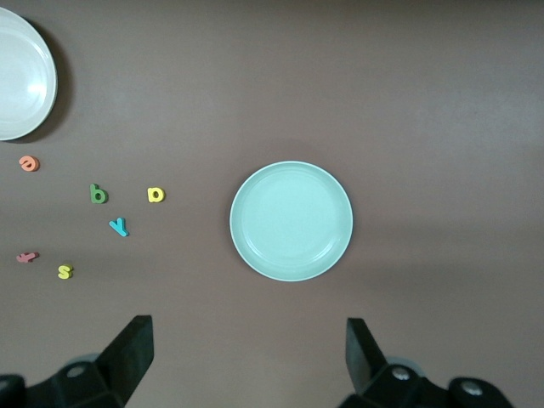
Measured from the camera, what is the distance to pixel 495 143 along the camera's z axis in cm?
52.9

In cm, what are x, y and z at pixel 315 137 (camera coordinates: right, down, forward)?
(6.8, -11.1, 53.4)

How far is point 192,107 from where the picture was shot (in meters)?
0.531

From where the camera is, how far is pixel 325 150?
53.7cm

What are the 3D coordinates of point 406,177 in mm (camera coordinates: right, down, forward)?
(219, -46, 541)

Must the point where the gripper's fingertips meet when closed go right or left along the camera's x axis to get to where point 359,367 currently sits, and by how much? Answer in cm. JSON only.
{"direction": "right", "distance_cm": 4.3}

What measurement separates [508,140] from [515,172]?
5.3 cm

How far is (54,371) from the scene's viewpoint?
612 millimetres

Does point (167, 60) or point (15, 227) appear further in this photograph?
point (15, 227)

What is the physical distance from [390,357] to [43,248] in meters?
0.648

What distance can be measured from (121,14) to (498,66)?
599mm

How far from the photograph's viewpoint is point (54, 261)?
0.578 metres

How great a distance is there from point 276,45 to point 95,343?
0.613m

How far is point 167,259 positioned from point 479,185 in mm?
542

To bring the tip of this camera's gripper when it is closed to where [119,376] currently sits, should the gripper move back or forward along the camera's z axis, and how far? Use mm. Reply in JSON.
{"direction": "back", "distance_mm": 47}

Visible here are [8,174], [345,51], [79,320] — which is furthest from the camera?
[79,320]

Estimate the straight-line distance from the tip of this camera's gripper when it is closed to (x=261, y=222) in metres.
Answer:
0.389

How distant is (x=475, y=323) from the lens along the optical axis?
1.889 feet

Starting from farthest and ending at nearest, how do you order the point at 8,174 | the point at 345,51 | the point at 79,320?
the point at 79,320
the point at 8,174
the point at 345,51

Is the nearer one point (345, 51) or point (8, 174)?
point (345, 51)

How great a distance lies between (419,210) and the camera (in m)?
0.549

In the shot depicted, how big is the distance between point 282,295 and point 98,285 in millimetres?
330

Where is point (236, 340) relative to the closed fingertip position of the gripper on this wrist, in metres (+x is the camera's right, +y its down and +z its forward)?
(-0.057, 0.184, 0.429)

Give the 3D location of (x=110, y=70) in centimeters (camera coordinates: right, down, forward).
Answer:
(-26.3, -21.7, 52.5)

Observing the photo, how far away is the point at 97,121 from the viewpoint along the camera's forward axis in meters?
0.538

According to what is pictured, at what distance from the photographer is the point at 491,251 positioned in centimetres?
55.6
